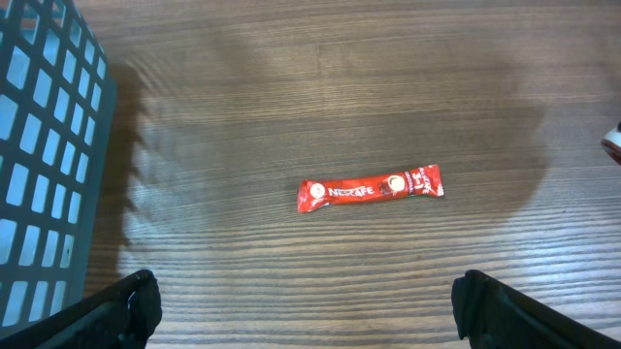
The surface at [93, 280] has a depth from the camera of 30 centimeters.
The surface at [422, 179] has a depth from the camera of 33 centimeters.
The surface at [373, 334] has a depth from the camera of 29 centimeters.
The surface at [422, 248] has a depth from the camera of 32 centimeters.
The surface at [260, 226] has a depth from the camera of 32 centimeters.
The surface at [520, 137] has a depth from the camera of 36 centimeters.
